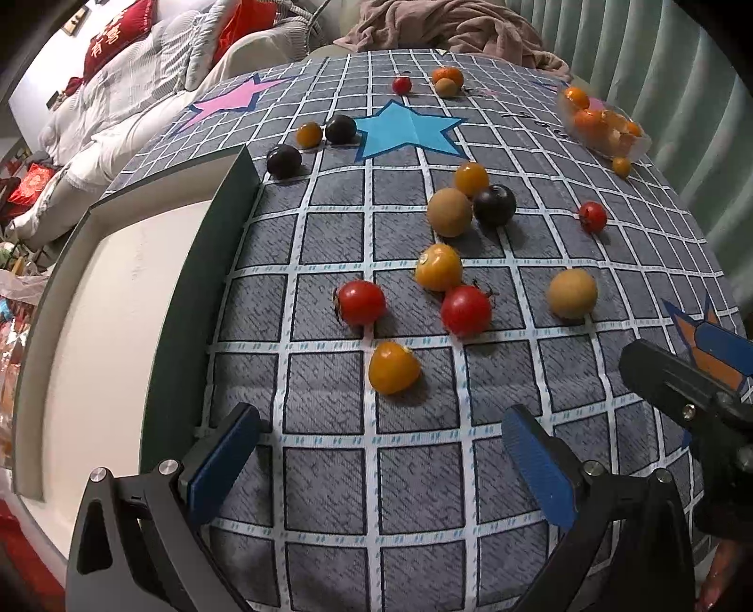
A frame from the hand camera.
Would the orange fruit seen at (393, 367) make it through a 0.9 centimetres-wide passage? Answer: No
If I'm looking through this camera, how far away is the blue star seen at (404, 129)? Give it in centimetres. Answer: Around 21.2 centimetres
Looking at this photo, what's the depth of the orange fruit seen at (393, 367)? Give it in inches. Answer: Around 4.3 inches
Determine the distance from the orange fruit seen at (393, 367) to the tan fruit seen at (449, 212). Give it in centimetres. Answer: Around 8.4 centimetres
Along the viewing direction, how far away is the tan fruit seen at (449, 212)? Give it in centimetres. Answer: Around 13.7 centimetres
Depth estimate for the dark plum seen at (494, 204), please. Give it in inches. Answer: Around 5.5 inches
